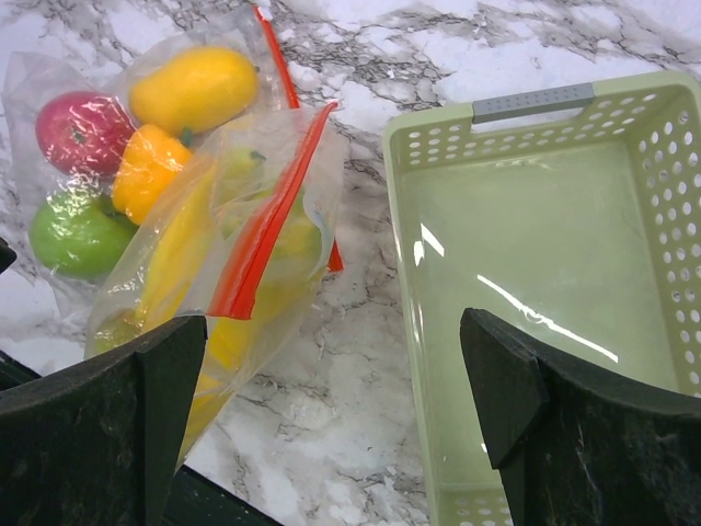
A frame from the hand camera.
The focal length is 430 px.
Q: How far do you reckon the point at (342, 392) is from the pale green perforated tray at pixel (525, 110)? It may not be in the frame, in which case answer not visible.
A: 0.259 meters.
